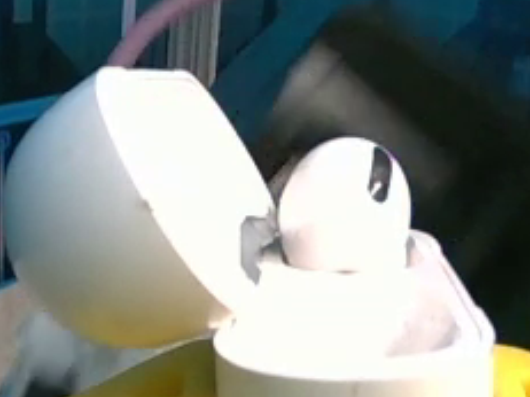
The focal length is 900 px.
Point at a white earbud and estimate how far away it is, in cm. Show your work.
Position in the image: (343, 212)
Edges: (278, 205), (409, 205)
Size in pixels = 409 − 278 = 131 px
True size ≈ 1.2 cm
Depth = focal length × true size / size in pixels = 900 × 1.2 / 131 = 8.2 cm
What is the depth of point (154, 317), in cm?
7.2
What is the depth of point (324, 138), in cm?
17.5
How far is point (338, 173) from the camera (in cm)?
8.0
